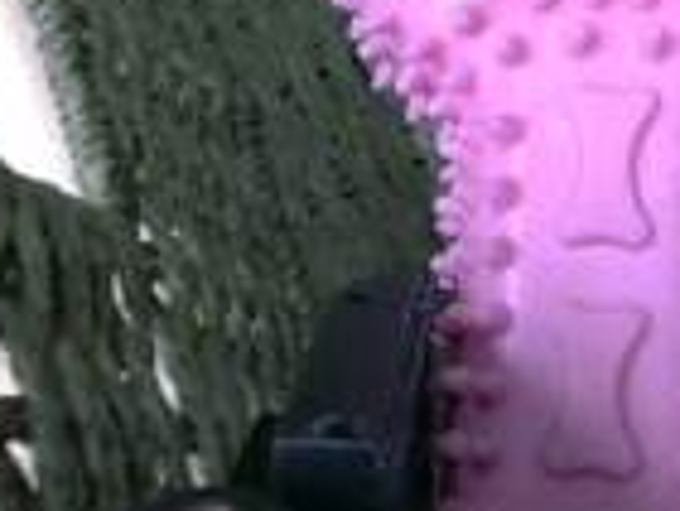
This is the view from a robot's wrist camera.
Of point (378, 122) and point (108, 262), the more remote from the camera is point (378, 122).
Of point (229, 330) and point (277, 282), the more remote from the camera is point (277, 282).
Of point (26, 388) and point (368, 243), the more remote from the camera is point (368, 243).
Point (214, 113) lies at roughly 8 inches from the camera.
